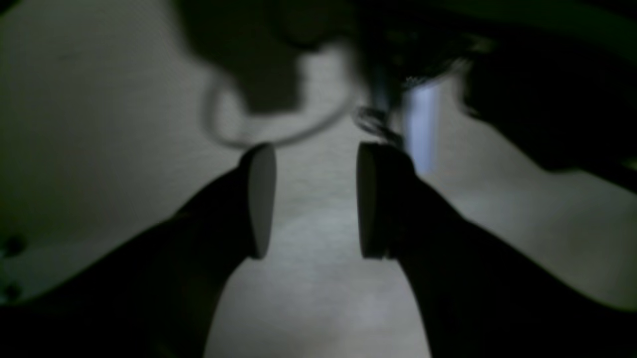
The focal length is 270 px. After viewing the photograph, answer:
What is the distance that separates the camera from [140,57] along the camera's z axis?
0.172 metres

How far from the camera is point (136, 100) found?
7.27 inches

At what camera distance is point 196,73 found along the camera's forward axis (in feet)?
0.586
